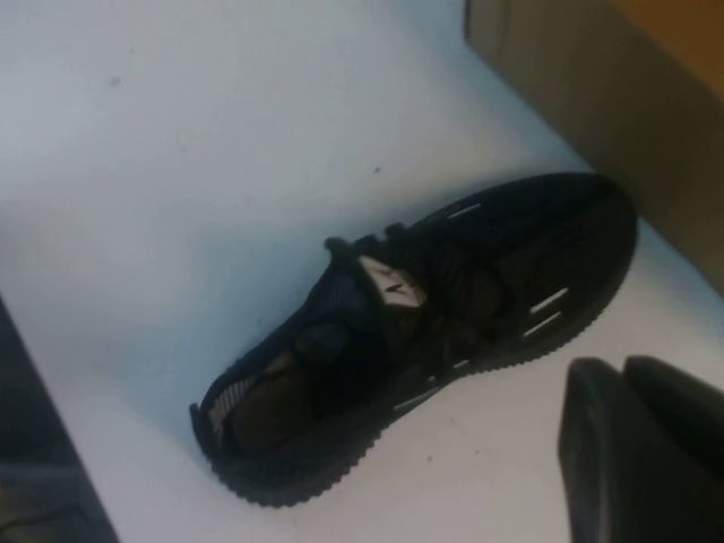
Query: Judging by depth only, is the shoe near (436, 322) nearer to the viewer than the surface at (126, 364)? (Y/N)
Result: Y
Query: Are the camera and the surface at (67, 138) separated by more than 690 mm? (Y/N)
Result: N
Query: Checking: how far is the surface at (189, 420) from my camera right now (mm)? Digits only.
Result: 382
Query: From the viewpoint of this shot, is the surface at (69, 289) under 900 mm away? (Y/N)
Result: Y
